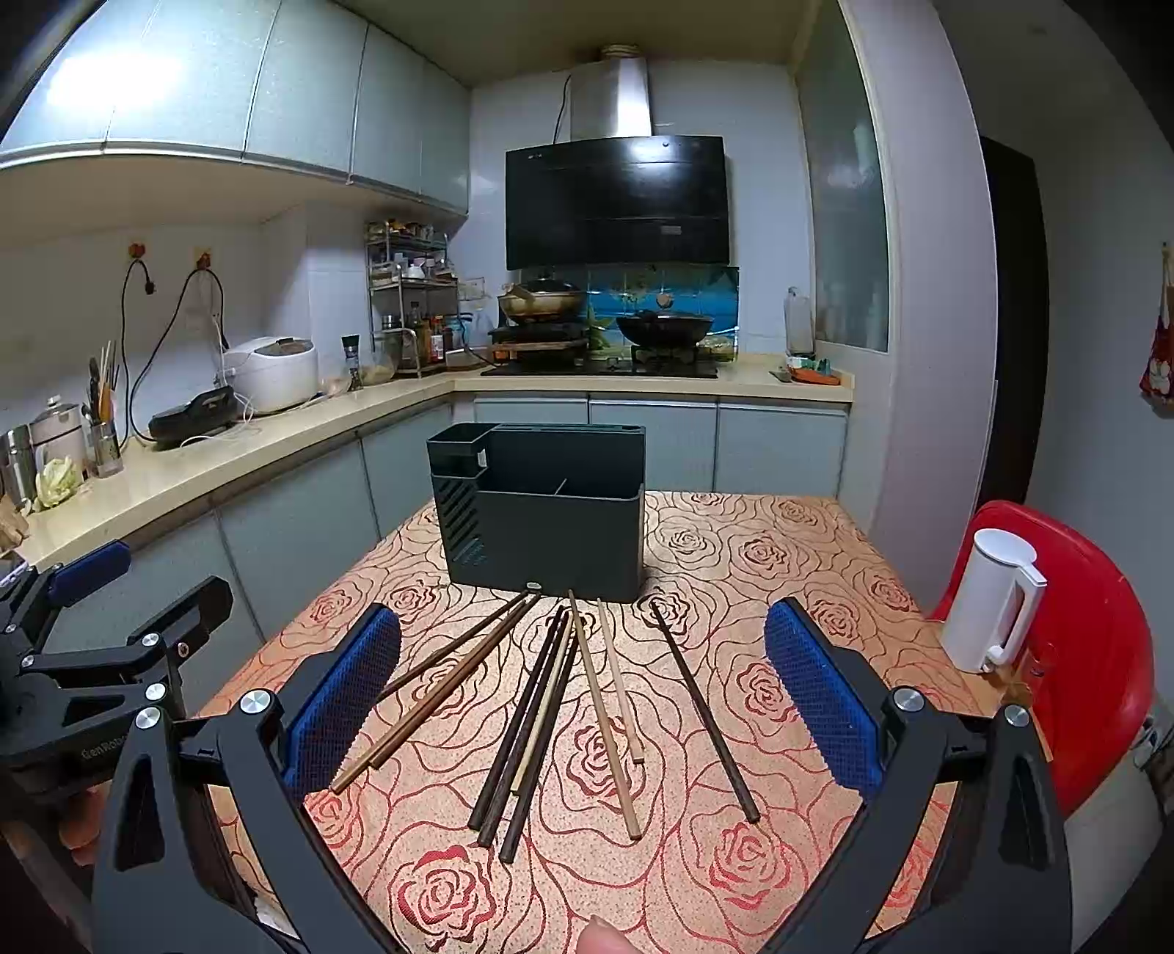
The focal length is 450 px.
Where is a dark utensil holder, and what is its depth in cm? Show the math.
Pixel: (540, 508)
Edge pixels: (533, 590), (536, 424)
Span in the image = √((536 − 533)² + (590 − 424)²) = 166 px
Real span ≈ 17.1 cm
Depth = focal length × real span ÷ span in the image = 450 × 17.1 ÷ 166 = 46.4 cm
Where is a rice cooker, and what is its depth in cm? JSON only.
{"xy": [271, 372], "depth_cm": 98.1}
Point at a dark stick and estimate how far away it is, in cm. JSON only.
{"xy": [687, 677], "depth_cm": 33.8}
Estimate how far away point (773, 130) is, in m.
1.277
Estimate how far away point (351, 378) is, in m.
1.301
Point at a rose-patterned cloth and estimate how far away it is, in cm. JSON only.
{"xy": [703, 862], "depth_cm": 18.4}
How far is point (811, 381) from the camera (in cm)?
117.4
